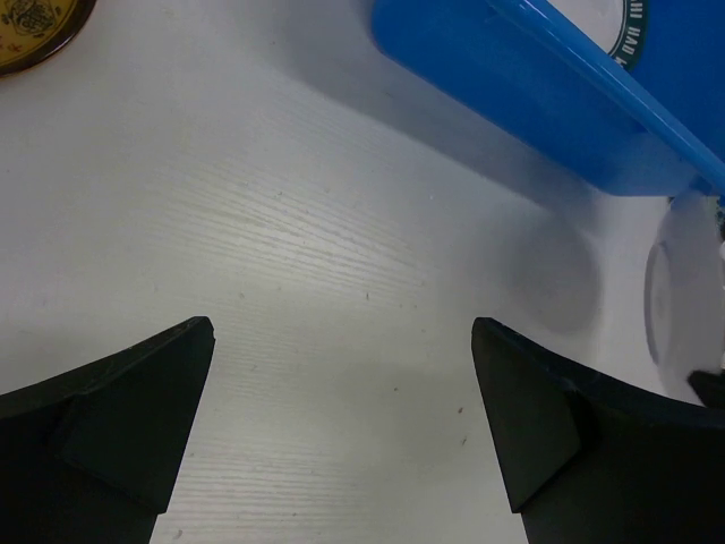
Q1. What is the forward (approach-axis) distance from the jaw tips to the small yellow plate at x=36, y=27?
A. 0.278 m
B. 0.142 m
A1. B.

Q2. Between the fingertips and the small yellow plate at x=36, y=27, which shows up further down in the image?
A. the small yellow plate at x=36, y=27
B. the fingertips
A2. B.

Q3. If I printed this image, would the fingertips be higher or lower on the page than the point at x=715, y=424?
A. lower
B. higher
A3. B.

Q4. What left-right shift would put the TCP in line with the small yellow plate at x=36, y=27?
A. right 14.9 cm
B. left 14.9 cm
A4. B.

